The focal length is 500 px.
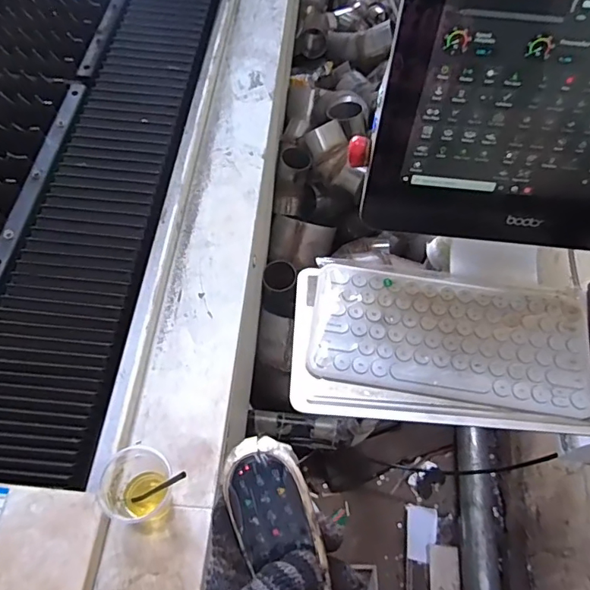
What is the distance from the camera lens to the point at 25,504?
687 mm

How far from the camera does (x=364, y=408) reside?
19.56 inches

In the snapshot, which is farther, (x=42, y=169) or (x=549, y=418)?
(x=42, y=169)

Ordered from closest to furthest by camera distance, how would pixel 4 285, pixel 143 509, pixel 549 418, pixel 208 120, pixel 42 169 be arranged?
pixel 549 418, pixel 143 509, pixel 4 285, pixel 42 169, pixel 208 120

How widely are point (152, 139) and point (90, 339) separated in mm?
507

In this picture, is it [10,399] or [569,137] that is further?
[10,399]

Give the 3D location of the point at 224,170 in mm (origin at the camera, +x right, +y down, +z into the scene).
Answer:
(-156, -273, 1115)

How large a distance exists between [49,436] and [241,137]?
0.756 metres

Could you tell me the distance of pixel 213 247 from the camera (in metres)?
1.003

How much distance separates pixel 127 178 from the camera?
1.062 meters

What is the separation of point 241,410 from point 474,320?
97.9 cm

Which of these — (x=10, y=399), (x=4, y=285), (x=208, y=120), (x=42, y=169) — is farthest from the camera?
(x=208, y=120)

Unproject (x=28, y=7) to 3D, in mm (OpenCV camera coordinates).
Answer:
(-707, -759, 1347)

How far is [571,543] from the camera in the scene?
119.3 cm

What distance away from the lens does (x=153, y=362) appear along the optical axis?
86.3 centimetres

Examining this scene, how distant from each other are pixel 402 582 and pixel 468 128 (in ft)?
4.544

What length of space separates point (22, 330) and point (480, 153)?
2.551 ft

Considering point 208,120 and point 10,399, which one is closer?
point 10,399

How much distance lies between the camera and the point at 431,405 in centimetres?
49.9

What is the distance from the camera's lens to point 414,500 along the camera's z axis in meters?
1.570

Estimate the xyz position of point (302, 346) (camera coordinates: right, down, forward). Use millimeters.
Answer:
(8, 54, 520)

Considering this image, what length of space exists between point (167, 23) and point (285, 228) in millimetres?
667

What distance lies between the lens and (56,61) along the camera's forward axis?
1.253 meters
